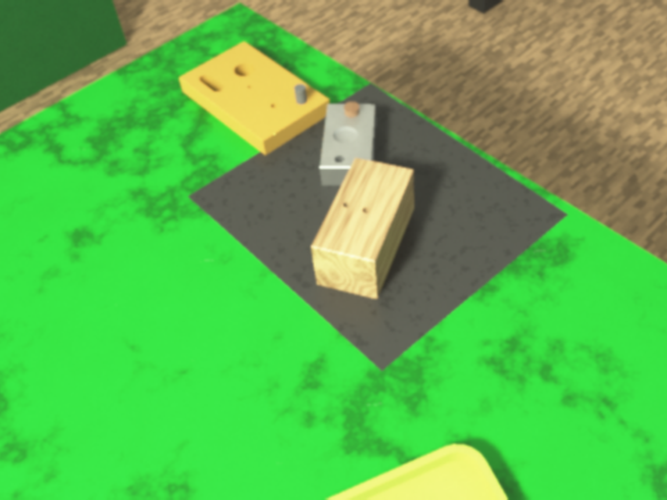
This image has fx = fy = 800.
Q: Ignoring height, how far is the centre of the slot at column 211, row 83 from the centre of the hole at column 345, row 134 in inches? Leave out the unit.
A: 7.7
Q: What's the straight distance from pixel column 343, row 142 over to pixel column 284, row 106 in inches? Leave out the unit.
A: 3.8
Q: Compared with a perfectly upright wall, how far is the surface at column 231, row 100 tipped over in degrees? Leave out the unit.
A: 90
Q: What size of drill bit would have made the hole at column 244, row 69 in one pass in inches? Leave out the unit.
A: 1.0
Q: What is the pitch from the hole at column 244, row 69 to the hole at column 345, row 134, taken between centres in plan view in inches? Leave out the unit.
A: 7.2
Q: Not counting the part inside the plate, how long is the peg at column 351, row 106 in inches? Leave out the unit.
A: 0.3
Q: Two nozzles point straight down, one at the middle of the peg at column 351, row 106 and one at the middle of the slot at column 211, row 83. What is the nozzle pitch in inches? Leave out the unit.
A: 7.3
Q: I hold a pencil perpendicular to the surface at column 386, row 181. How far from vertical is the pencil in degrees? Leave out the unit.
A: 0
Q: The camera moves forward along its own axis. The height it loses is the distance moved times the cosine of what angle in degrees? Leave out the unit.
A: 40
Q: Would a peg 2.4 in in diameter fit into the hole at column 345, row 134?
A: No
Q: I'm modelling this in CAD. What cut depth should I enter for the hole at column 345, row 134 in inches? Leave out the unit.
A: 0.2
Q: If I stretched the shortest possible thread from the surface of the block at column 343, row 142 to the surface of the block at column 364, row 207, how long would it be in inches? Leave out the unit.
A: 0.7
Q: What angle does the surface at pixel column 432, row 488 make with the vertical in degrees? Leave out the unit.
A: 90
